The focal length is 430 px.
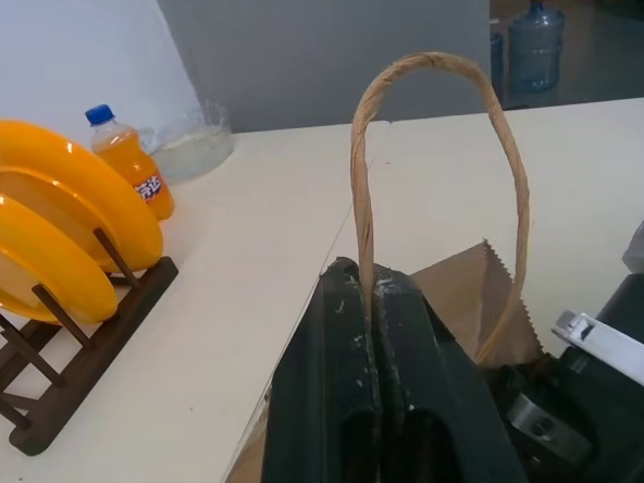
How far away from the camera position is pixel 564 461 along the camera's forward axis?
0.439 feet

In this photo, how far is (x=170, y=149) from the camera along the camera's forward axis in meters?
0.613

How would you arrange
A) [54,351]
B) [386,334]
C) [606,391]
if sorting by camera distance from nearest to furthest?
[386,334]
[606,391]
[54,351]

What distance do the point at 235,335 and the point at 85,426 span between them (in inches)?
5.26

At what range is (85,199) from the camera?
35.7cm

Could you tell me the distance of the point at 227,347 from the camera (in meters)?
0.361

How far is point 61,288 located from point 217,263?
0.156m

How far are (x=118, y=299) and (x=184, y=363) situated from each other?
0.117 metres

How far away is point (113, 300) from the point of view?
1.195ft

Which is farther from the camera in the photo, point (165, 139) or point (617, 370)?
point (165, 139)

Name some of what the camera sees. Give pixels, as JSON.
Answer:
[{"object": "cord handle", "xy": [497, 128]}]

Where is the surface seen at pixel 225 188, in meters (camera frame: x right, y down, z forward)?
(-0.133, -0.072, 0.592)

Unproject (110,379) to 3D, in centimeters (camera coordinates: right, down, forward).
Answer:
(-18.2, 11.9, 36.7)

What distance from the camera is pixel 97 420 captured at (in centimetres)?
33.7

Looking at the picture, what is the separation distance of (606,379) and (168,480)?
10.60 inches

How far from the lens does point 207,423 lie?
30.9cm

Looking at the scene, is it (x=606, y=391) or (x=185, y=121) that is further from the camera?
(x=185, y=121)

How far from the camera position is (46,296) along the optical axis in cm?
33.5
